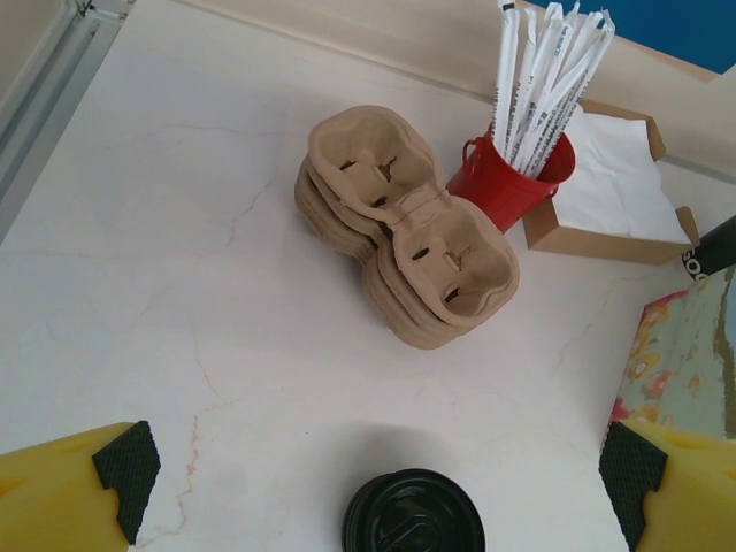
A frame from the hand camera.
For alignment with the black lid, what lateral step should the arm take? Use a full sentence.
With respect to the gripper tips, the lateral displacement of the black lid is 29 mm right.
Report the distance the black lid lies ahead of the fingertips along the gripper's heading. Use a full sentence.
Looking down the gripper's axis, the fingertips are behind the black lid by 161 mm.
In the end effector's frame, what's the up/down move from the current aim to the black lid? Use a full sentence.
In gripper coordinates, the vertical delta from the gripper's pointing axis to the black lid is 237 mm down.
